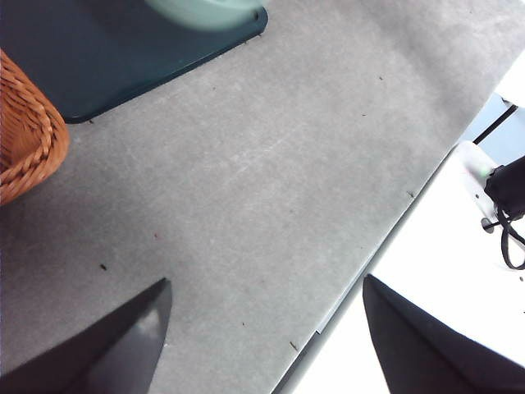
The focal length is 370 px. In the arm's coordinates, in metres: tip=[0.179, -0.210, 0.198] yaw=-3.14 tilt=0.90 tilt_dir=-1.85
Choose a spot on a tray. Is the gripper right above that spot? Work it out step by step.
Tray: at (106, 57)
Spot straight below the gripper: (189, 349)
Offset right in the image ≈ -0.101 m
Offset up in the image ≈ 0.234 m
Image right, in the arm's axes = (cos(yaw), sin(yaw)) = (cos(-3.14), sin(-3.14)) = (-1.000, -0.002)
Image up, in the arm's axes = (-sin(yaw), cos(yaw)) = (0.002, -1.000)
Move = offset right * image right + offset up * image up = -0.101 * (-1.000, -0.002) + 0.234 * (0.002, -1.000) = (0.101, -0.234) m
Goal = tip + move = (0.179, -0.210) + (0.101, -0.234) = (0.280, -0.444) m
Length of the move = sqrt(0.101^2 + (-0.234)^2) = 0.255 m
Lined up (within 0.02 m)? 0.255 >= 0.02, so no
